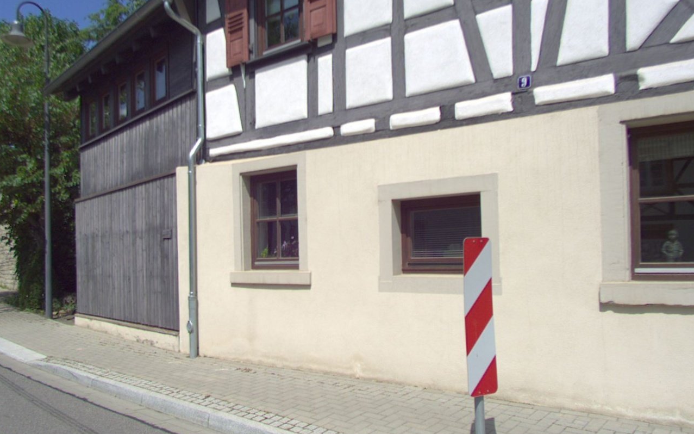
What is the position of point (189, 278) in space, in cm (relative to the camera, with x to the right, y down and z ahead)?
(-208, 79, 692)

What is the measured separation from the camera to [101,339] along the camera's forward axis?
912 cm

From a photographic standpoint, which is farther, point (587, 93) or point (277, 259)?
point (277, 259)

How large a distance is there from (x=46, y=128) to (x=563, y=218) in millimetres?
13944

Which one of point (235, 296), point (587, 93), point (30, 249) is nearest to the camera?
point (587, 93)

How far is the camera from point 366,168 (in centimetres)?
572

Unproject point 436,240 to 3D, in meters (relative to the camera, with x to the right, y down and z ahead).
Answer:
(0.87, 0.23, 5.49)

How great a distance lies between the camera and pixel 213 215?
695 cm

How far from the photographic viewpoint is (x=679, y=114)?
432 centimetres

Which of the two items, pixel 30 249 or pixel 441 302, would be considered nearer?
pixel 441 302

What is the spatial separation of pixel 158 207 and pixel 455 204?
452cm

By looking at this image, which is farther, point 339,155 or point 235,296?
point 235,296

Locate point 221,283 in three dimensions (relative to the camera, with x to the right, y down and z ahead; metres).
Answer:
(-1.62, 0.82, 6.82)

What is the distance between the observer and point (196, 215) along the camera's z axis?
713 cm

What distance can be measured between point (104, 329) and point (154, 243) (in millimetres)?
2379

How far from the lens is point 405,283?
537cm

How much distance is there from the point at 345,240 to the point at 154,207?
3629 mm

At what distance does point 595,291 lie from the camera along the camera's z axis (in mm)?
4533

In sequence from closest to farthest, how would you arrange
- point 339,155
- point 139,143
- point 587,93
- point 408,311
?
point 587,93 < point 408,311 < point 339,155 < point 139,143

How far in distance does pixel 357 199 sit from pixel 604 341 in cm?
256

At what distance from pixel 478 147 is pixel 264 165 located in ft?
8.45

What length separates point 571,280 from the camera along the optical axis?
4.59m

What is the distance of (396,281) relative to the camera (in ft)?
17.8
